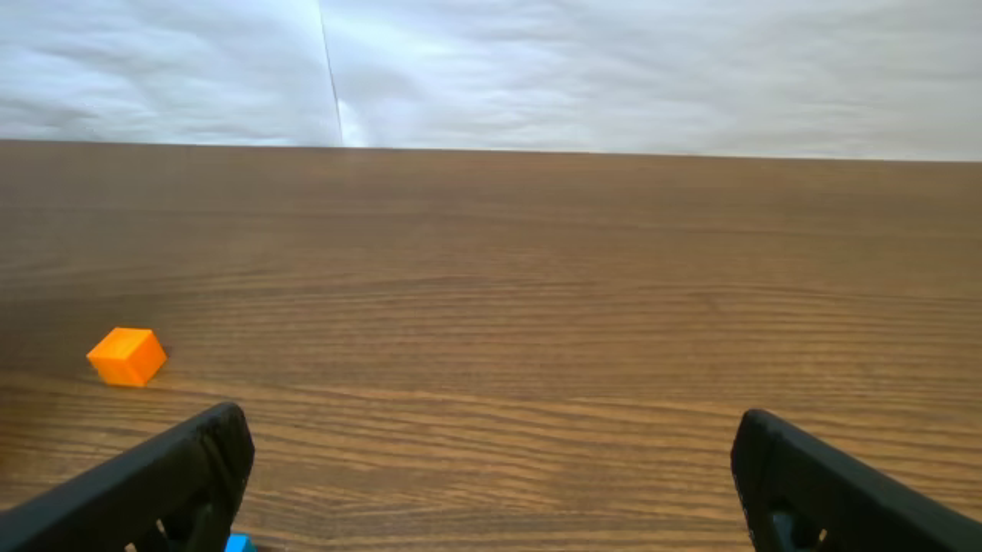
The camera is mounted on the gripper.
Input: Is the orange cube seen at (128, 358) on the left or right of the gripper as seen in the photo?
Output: Left for the orange cube seen at (128, 358).
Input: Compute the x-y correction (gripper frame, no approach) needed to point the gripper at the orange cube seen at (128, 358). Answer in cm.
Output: Move the gripper 22.6 cm to the left and 11.3 cm down.
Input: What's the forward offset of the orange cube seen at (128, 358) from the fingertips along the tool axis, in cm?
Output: About 17.1 cm, forward only.
